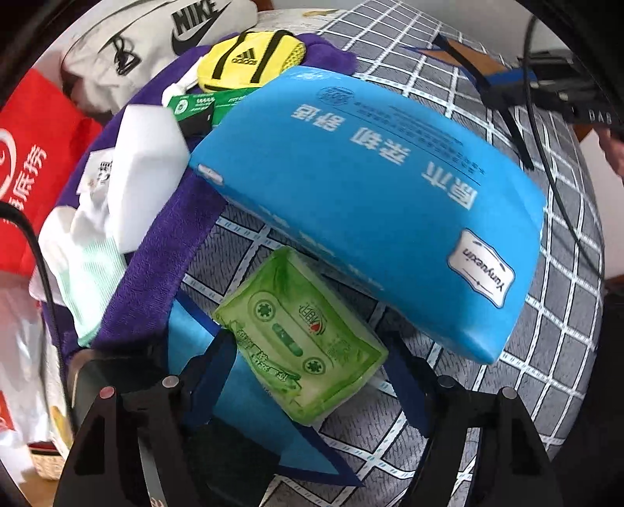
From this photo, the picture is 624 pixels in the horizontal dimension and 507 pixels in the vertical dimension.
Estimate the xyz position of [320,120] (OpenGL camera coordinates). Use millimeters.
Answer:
(6, 65, -89)

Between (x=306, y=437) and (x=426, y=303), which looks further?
(x=306, y=437)

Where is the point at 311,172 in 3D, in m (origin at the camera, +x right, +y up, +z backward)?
(0.001, 0.037, -0.085)

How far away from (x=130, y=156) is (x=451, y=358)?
20.1cm

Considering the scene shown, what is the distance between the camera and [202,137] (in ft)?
0.516

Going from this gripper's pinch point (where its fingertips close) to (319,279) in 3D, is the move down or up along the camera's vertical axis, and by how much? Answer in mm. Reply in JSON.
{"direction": "up", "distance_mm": 31}

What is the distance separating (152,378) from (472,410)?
6.26 inches

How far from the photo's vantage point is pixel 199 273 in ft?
0.472

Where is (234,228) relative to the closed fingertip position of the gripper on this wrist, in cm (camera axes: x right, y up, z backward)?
(-4.7, 6.2, -1.8)

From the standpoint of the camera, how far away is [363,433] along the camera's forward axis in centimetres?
10.9

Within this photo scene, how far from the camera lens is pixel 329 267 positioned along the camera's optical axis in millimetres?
131

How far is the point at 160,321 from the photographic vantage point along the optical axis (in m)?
0.129

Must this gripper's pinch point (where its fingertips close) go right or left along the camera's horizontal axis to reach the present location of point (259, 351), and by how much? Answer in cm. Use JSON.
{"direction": "left", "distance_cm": 2.2}

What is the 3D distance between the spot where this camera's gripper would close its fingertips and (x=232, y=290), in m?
0.051

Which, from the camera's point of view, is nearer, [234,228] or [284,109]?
[284,109]

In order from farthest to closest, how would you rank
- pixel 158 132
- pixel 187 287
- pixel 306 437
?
pixel 187 287 > pixel 306 437 > pixel 158 132

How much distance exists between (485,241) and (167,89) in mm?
302

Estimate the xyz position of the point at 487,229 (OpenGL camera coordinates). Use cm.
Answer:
(6.6, 1.5, -6.9)

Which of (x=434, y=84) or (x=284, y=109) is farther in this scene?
(x=434, y=84)

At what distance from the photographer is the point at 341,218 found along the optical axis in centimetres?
8.1

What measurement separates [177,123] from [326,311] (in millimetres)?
133

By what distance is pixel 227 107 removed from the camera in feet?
0.503

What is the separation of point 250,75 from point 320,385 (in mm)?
231

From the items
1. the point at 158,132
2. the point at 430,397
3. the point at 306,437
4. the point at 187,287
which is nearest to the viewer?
the point at 430,397

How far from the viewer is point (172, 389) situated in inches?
2.59

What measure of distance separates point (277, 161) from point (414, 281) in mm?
69

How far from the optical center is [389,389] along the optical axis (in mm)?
113
